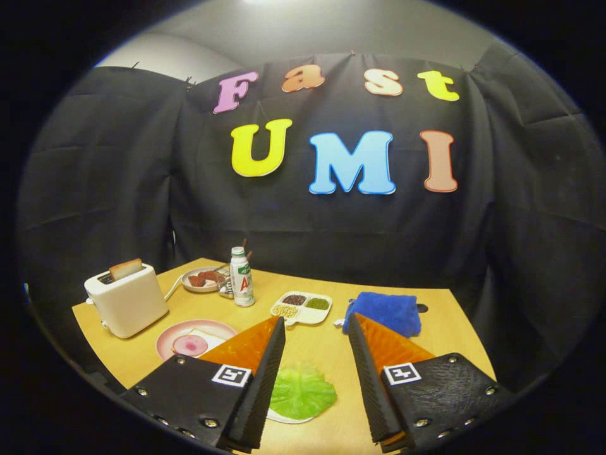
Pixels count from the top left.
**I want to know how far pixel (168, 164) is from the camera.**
about 867 millimeters

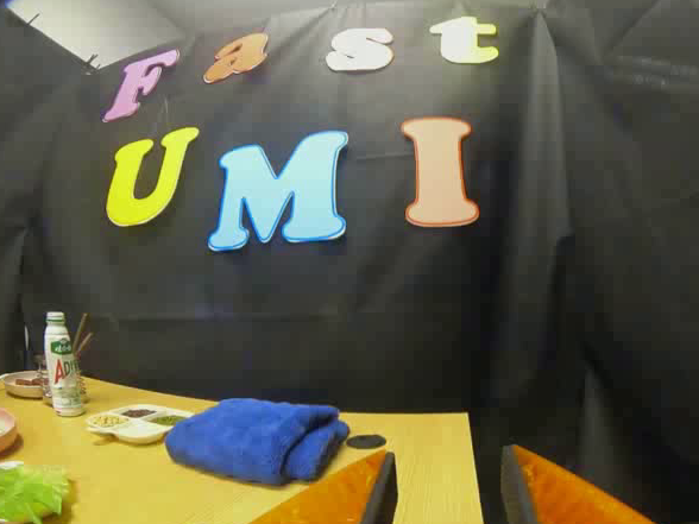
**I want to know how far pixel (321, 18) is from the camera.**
about 665 millimeters

